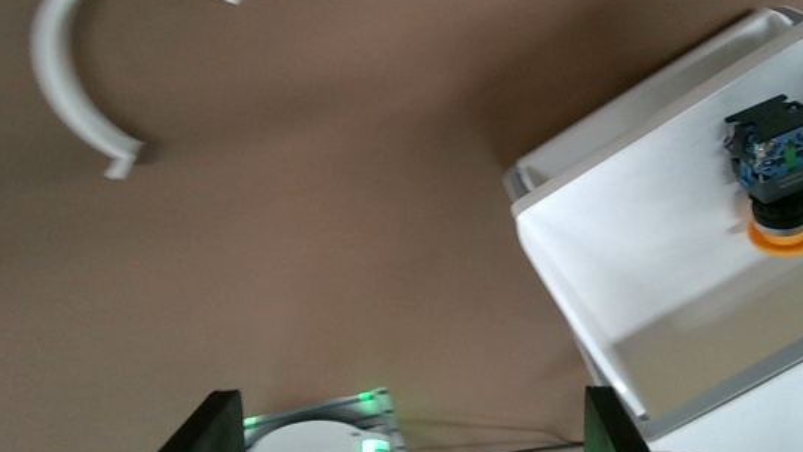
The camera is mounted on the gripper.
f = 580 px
Query: How much left-right adjustment before the fingers are lined up with the white curved strip at (54, 69)?
[A] left: 10.5 inches
[B] right: 10.5 inches
Result: [A] left: 10.5 inches
Query: tell me up or down in the wrist image to point at the white curved strip at (54, 69)
[A] down
[B] up
Result: [B] up
Query: How far in the gripper's pointing direction does the white curved strip at (54, 69) lie beyond the fingertips?
[A] 2.3 inches
[B] 9.5 inches
[C] 1.1 inches
[D] 4.7 inches
Result: [B] 9.5 inches
